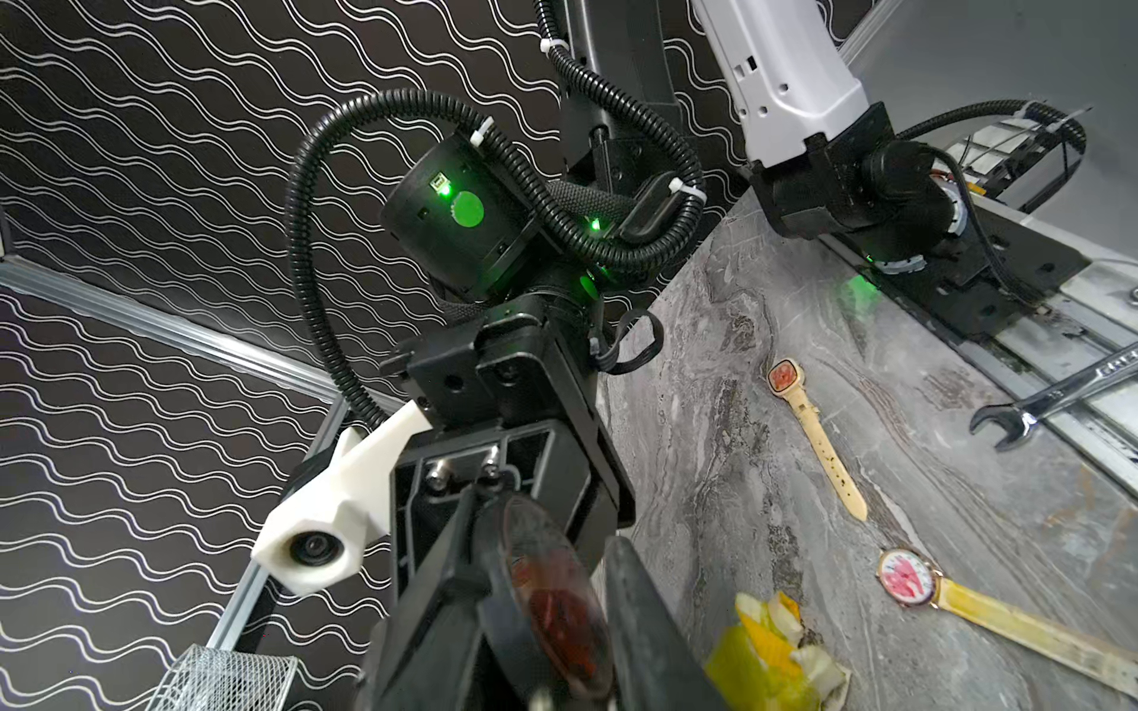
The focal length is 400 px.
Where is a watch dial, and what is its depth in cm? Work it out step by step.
Position in the image: (907, 579)
Edges: (889, 594), (923, 561)
Apparent size = sqrt((923 - 889)**2 + (594 - 561)**2) = 47 px
Real size ~ 2.9 cm
Depth = focal length * real size / apparent size = 400 * 2.9 / 47 = 24.7 cm
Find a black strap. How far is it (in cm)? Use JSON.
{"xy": [606, 361], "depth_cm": 16.3}
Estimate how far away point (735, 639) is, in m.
0.317
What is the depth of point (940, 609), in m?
0.245
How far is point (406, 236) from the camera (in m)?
0.172
